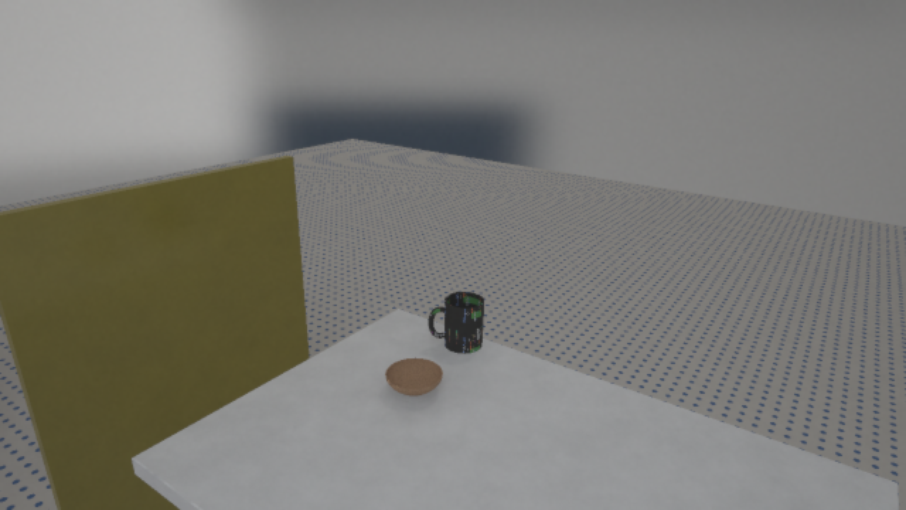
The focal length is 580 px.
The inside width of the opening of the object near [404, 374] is 8.8 centimeters.
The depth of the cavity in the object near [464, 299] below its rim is 8.3 centimeters.
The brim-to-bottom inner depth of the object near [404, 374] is 2.6 centimeters.
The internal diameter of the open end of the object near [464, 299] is 6.6 centimeters.
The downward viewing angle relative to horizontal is 21 degrees.
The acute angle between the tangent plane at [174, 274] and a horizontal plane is 90 degrees.
